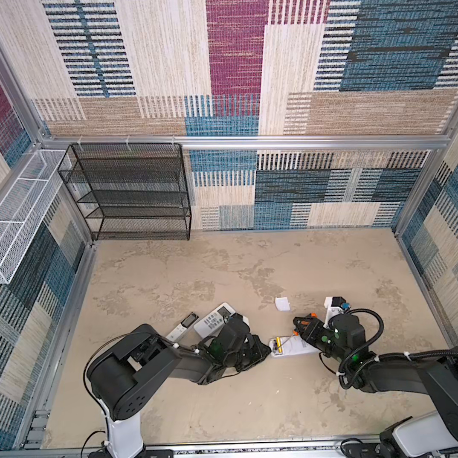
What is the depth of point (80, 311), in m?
1.024
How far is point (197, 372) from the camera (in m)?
0.646
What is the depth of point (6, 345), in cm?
80.9
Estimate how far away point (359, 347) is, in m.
0.712
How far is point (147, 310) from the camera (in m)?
1.026
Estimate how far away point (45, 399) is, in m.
0.871
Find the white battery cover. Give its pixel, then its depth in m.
(282, 303), 1.041 m
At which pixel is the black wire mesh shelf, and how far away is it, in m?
(128, 191), 1.125 m
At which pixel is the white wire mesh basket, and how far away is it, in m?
(4, 233), 0.755 m
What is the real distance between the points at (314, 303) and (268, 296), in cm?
15.0
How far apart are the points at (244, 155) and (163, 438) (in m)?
0.841
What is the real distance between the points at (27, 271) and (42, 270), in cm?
7.6
